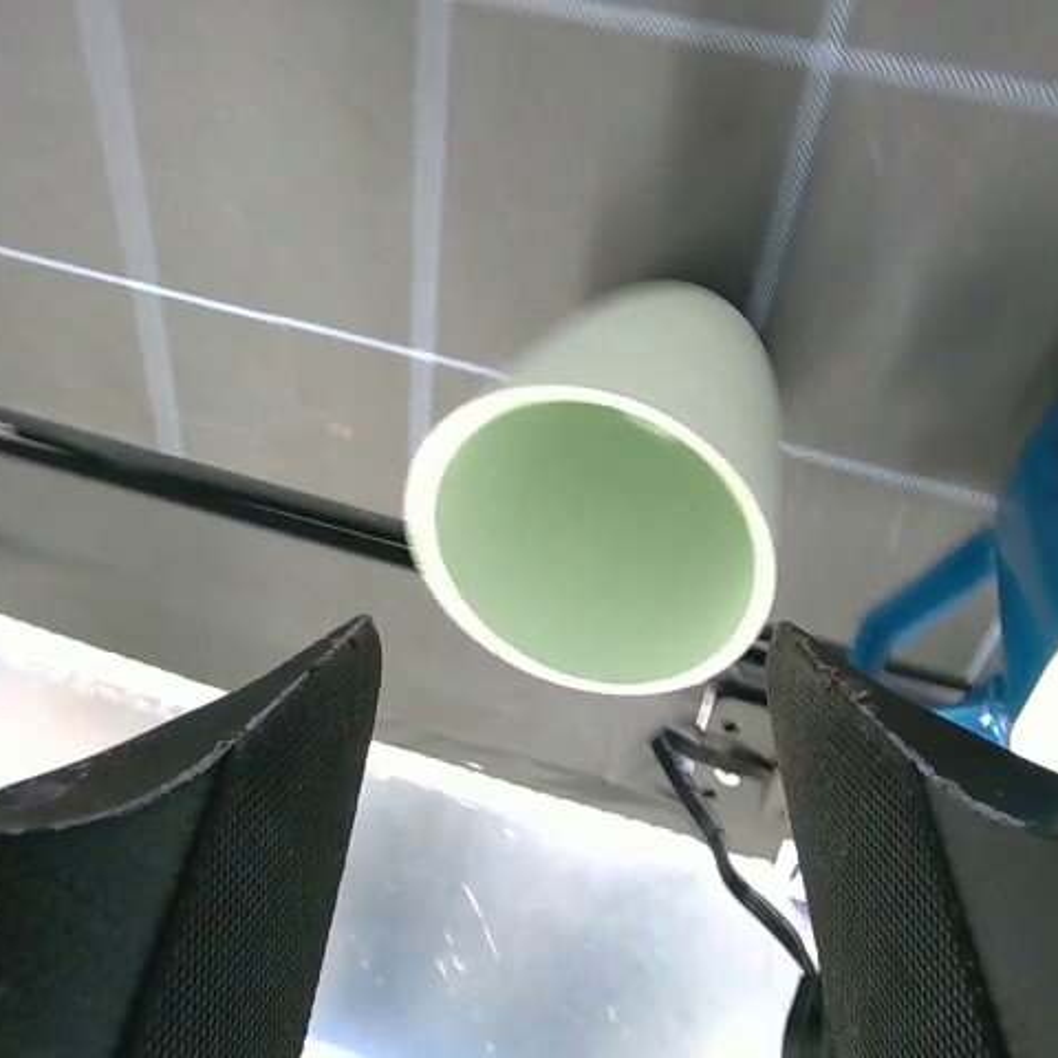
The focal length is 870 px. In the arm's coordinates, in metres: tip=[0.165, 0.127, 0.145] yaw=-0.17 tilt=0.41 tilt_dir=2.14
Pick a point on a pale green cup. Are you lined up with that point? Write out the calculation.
Pale green cup: pixel (598, 519)
Spot straight below the gripper: (705, 349)
Offset right in the picture ≈ -0.019 m
Offset up in the picture ≈ -0.034 m
Picture right, in the arm's axes = (cos(yaw), sin(yaw)) = (cos(-0.17), sin(-0.17)) = (0.986, -0.169)
Picture up, in the arm's axes = (-sin(yaw), cos(yaw)) = (0.169, 0.986)
Move = offset right × picture right + offset up × picture up = -0.019 × (0.986, -0.169) + (-0.034) × (0.169, 0.986) = (-0.024, -0.030) m
New position = tip + move = (0.165, 0.127) + (-0.024, -0.030) = (0.141, 0.097) m
Length of the move = √((-0.024)² + (-0.030)²) = 0.038 m
Lined up (within 0.02 m)? 0.038 ≥ 0.02, so no
